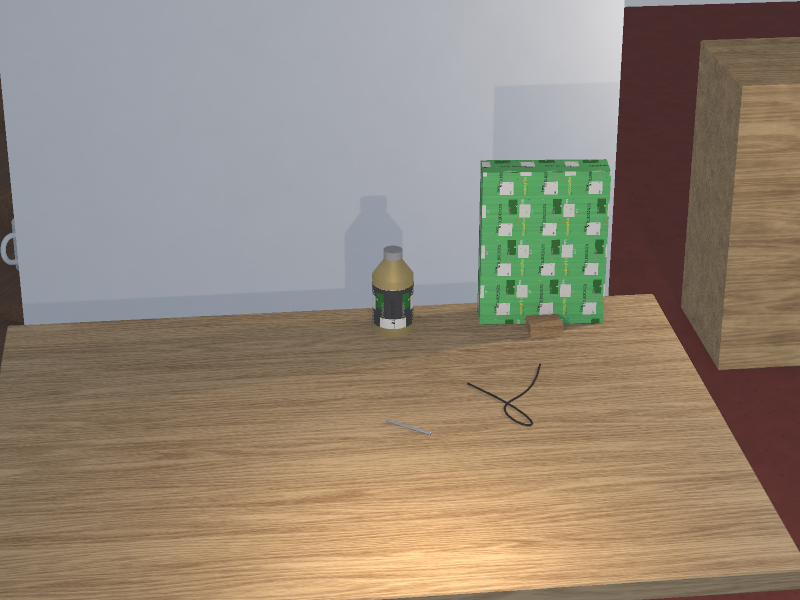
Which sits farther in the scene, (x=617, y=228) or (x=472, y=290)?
(x=617, y=228)

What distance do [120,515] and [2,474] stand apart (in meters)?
0.203

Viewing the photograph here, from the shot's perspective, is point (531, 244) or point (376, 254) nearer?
point (531, 244)

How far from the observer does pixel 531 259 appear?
2.869 metres

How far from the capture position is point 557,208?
2.833 metres

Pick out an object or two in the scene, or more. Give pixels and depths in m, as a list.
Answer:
- box [543,240]: 2.855 m
- block [544,326]: 2.866 m

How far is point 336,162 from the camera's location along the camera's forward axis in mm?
3226

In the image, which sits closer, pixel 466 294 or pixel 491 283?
pixel 491 283

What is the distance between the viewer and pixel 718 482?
2479 mm

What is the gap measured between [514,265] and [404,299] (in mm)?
182

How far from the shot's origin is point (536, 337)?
287.2 centimetres

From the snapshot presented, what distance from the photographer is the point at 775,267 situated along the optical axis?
14.451ft

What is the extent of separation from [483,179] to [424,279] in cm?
56.1

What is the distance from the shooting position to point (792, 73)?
4.281 m

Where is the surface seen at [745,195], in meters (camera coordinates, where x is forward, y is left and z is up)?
(4.313, -0.813, 0.246)

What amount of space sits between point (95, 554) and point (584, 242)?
957 mm

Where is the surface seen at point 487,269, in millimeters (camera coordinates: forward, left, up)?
(2874, -137, 48)

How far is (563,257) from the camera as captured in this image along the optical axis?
2.869 metres
